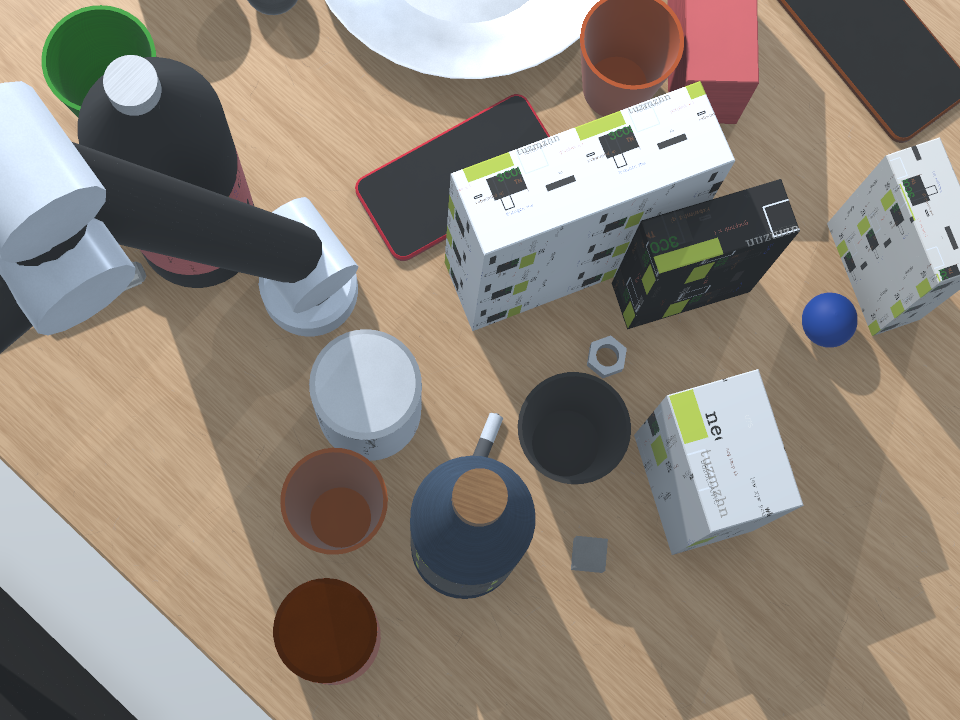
Which one is more distant from the lens: the battery seen at column 488, row 435 or point column 464, row 214? Answer: battery seen at column 488, row 435
What depth does the camera see the cup seen at column 627, row 52 at? I need it in feet. Leave out the unit. Answer: 4.2
please estimate depth for point column 334, row 175
I need it in feet. Leave out the unit. Answer: 4.2
depth check: point column 822, row 648 vs the box seen at column 577, row 202, which is farther Answer: point column 822, row 648
How far off is the battery seen at column 488, row 435 from the nut seen at column 612, row 346? I need it in feet. Leave out the unit. Answer: 0.4
What depth would a depth sensor at the camera report for the nut seen at column 612, row 346? I need it in feet. Leave out the unit. Answer: 4.1
